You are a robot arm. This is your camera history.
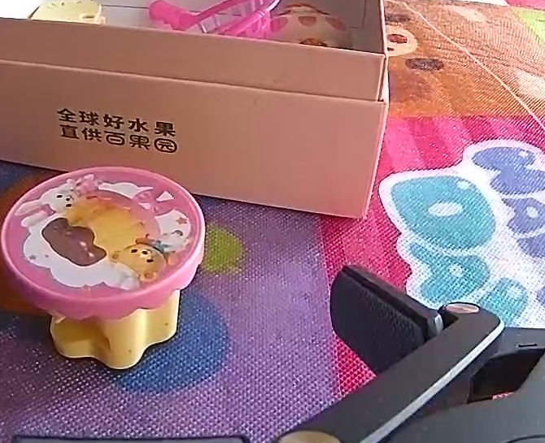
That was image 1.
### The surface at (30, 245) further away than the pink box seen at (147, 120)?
No

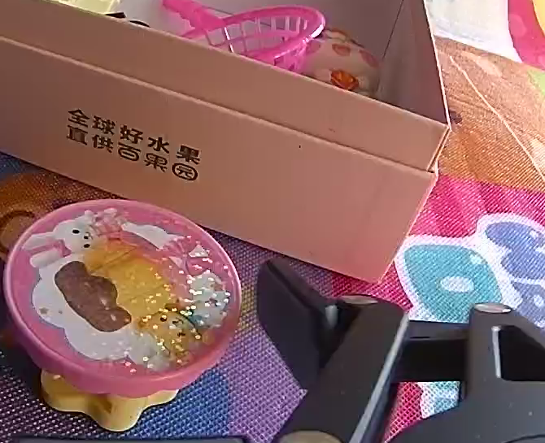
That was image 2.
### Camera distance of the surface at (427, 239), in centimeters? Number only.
25.2

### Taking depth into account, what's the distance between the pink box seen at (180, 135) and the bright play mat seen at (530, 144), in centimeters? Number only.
23.8

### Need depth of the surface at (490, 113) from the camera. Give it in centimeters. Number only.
35.8

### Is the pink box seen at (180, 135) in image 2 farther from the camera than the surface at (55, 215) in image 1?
Yes

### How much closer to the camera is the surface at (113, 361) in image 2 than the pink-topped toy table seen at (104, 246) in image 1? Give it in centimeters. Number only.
4.5

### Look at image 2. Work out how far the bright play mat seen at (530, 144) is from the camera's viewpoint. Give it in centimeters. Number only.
34.2

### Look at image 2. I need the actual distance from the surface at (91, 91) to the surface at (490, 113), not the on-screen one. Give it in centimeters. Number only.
25.8

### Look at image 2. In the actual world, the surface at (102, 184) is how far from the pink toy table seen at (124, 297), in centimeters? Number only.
10.9

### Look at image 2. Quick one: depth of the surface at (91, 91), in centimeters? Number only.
19.4

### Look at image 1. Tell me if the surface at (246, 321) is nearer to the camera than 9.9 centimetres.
No

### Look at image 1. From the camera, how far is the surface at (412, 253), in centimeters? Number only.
22.5

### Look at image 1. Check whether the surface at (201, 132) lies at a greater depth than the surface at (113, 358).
Yes

